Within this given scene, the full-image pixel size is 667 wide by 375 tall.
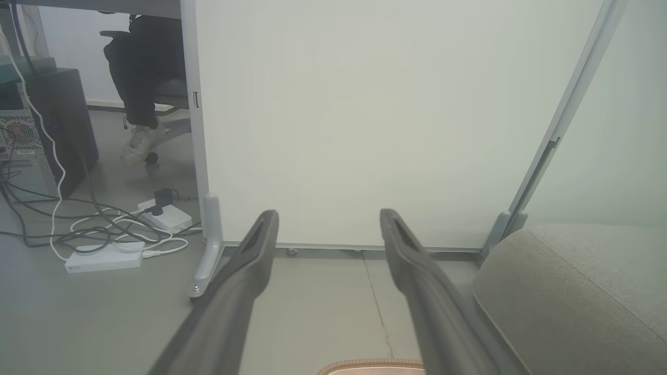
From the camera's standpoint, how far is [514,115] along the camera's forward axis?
0.696 meters

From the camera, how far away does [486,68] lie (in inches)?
24.60

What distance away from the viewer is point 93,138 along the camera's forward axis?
1293 mm

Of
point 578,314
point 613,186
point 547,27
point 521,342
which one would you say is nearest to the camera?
point 578,314

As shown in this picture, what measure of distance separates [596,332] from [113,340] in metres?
0.938

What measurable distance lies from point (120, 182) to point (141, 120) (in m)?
0.316

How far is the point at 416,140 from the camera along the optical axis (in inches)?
27.33

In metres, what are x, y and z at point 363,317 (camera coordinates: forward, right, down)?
(0.694, 0.081, 0.326)

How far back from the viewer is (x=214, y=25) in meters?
0.512

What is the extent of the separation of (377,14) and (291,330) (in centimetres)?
76.4

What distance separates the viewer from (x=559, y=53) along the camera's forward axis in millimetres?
627

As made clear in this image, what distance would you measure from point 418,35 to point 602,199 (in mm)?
943

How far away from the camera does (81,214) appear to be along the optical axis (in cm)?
90.7

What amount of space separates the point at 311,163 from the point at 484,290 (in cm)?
54.6

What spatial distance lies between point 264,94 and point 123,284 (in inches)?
25.35

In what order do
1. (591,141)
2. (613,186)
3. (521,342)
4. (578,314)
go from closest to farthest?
(578,314)
(521,342)
(591,141)
(613,186)

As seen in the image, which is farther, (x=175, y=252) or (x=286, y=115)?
(x=175, y=252)

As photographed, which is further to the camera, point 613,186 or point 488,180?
point 613,186

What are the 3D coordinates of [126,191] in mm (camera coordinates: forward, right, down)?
(1111, -928, -34)

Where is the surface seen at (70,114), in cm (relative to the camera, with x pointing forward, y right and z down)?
(105.0, -115.4, -36.9)

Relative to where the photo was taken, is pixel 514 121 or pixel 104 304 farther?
pixel 514 121

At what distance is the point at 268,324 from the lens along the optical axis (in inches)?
25.19

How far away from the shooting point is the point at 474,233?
894 millimetres
